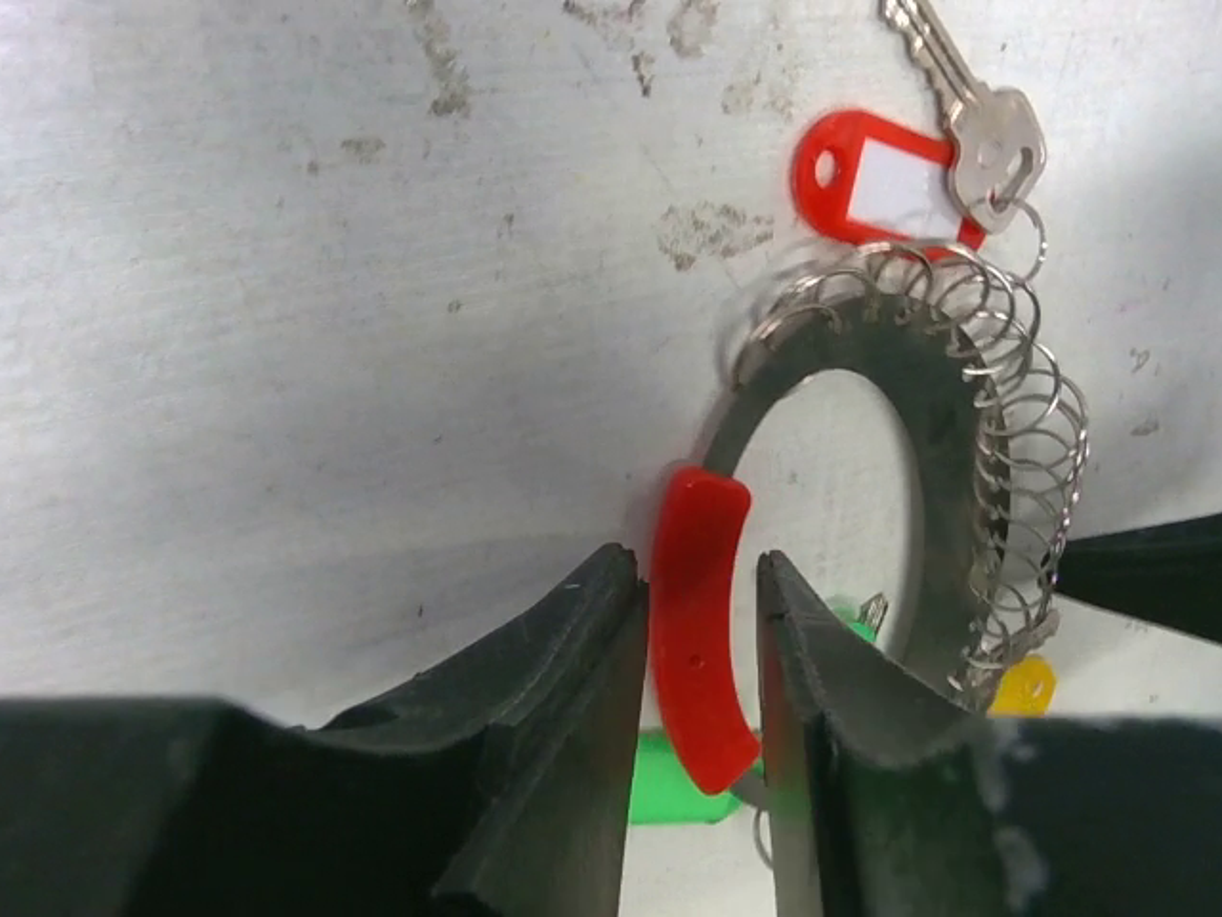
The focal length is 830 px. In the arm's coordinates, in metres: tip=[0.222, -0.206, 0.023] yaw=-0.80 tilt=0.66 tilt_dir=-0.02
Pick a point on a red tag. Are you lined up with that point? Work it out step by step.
Red tag: pixel (865, 182)
Spot straight below the gripper: (668, 534)
Offset right in the image: about 0.043 m
Offset up in the image: about 0.061 m
Image right, in the arm's axes = (cos(yaw), sin(yaw)) = (cos(-0.80), sin(-0.80)) = (0.697, -0.717)
Image up, in the arm's axes = (-sin(yaw), cos(yaw)) = (0.717, 0.697)
Move = offset right * image right + offset up * image up = 0.043 * (0.697, -0.717) + 0.061 * (0.717, 0.697) = (0.074, 0.012) m
Goal = tip + move = (0.222, -0.206) + (0.074, 0.012) = (0.296, -0.194) m
Length of the move = sqrt(0.074^2 + 0.012^2) = 0.075 m
Lined up (within 0.02 m)? 0.075 >= 0.02, so no
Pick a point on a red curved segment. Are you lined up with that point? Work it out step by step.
Red curved segment: pixel (701, 652)
Spot straight below the gripper: (668, 534)
Offset right in the image: about 0.005 m
Offset up in the image: about -0.029 m
Image right, in the arm's axes = (cos(yaw), sin(yaw)) = (cos(-0.80), sin(-0.80)) = (0.697, -0.717)
Image up, in the arm's axes = (-sin(yaw), cos(yaw)) = (0.717, 0.697)
Move = offset right * image right + offset up * image up = 0.005 * (0.697, -0.717) + (-0.029) * (0.717, 0.697) = (-0.017, -0.024) m
Goal = tip + move = (0.222, -0.206) + (-0.017, -0.024) = (0.205, -0.230) m
Length of the move = sqrt((-0.017)^2 + (-0.024)^2) = 0.029 m
Lined up (within 0.02 m)? 0.029 >= 0.02, so no
